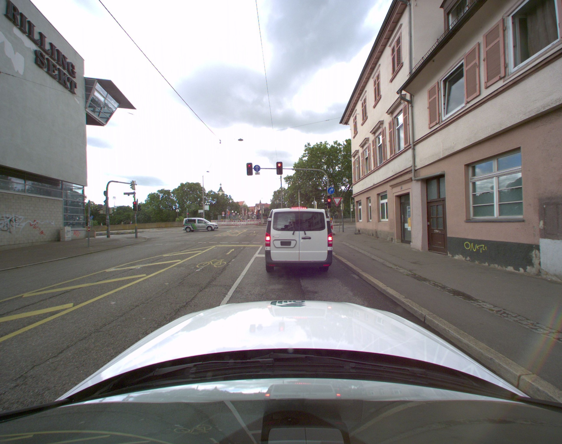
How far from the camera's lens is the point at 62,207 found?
18056 millimetres

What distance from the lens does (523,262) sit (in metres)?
5.25

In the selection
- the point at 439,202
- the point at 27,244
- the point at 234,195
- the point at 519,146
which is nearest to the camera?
the point at 519,146

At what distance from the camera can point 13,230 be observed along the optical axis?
13795 mm

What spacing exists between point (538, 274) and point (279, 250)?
6108 millimetres

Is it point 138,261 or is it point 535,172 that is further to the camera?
point 138,261

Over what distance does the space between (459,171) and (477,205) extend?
4.02 ft

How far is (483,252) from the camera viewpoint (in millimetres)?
6270

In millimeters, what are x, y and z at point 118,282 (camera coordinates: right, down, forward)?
(-4351, 1582, 5499)

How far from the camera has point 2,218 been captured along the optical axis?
517 inches

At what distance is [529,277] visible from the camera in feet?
16.4

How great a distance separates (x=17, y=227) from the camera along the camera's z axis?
14.1m

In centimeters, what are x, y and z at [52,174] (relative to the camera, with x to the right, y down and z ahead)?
(-1725, -337, 1558)

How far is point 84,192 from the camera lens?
1964 centimetres

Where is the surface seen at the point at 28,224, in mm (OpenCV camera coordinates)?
(-18118, 268, 14834)

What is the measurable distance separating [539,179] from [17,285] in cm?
1299

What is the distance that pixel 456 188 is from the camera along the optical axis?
713cm

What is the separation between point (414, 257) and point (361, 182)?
897 cm

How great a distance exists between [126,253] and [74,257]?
2561 mm

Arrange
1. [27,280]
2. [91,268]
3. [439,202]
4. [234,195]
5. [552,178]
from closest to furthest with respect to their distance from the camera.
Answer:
[552,178], [27,280], [91,268], [439,202], [234,195]

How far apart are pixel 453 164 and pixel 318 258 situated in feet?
19.8
